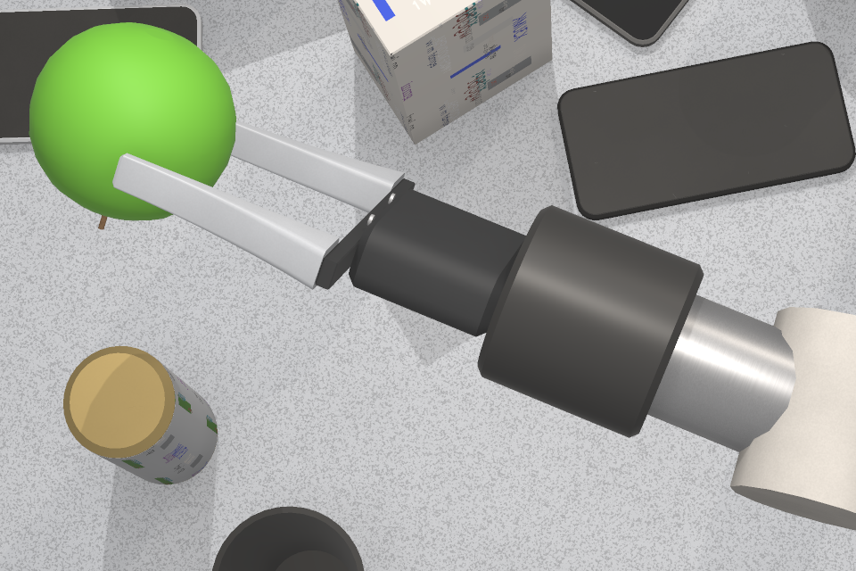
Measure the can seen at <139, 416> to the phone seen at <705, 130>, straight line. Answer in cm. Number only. 34.4
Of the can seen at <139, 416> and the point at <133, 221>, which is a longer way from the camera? point at <133, 221>
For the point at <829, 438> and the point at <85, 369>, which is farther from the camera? point at <85, 369>
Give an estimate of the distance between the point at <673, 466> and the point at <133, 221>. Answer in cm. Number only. 31.6
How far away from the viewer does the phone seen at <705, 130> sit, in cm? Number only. 115.4
